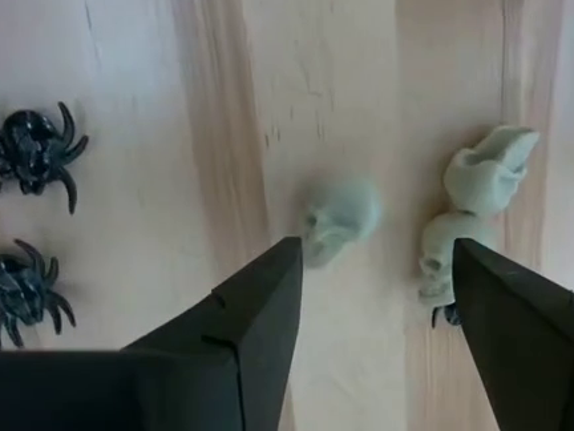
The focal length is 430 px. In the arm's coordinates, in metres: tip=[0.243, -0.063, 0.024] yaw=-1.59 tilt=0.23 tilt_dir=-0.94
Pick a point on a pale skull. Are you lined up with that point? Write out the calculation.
Pale skull: at (338, 222)
Spot straight below the gripper: (364, 232)
Offset right in the image ≈ -0.008 m
Offset up in the image ≈ 0.004 m
Image right, in the arm's axes = (cos(yaw), sin(yaw)) = (cos(-1.59), sin(-1.59)) = (-0.019, -1.000)
Image up, in the arm's axes = (-sin(yaw), cos(yaw)) = (1.000, -0.019)
Move = offset right × image right + offset up × image up = -0.008 × (-0.019, -1.000) + 0.004 × (1.000, -0.019) = (0.004, 0.008) m
Goal = tip + move = (0.243, -0.063) + (0.004, 0.008) = (0.247, -0.055) m
Distance to move = √(0.004² + 0.008²) = 0.009 m
Lined up (within 0.02 m)? 0.009 < 0.02, so yes
